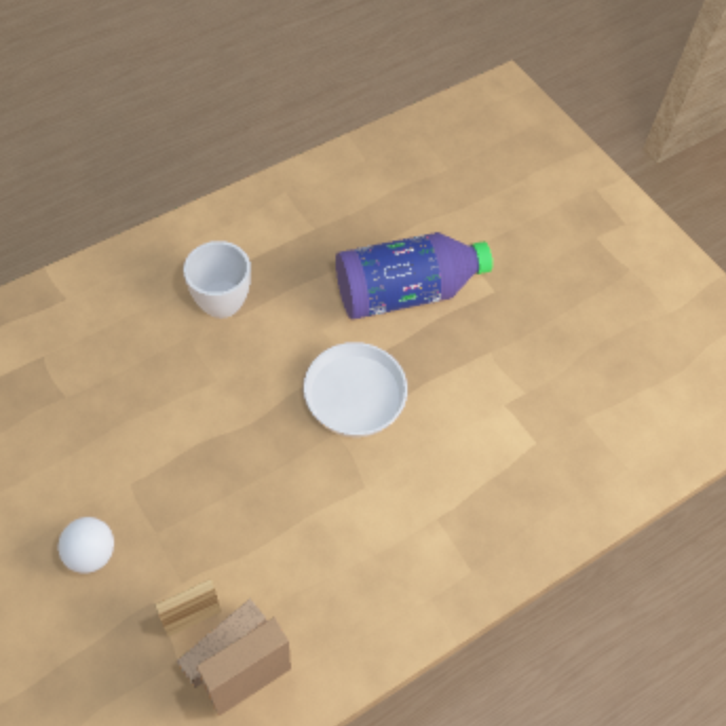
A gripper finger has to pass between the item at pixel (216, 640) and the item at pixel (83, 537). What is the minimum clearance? 9.8 cm.
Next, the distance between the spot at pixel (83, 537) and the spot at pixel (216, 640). 13.0 cm.
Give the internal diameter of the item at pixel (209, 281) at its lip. 5.4 cm.
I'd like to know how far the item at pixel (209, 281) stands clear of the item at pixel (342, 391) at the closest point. 8.8 cm.
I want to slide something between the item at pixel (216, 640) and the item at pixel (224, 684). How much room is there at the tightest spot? 0.8 cm.
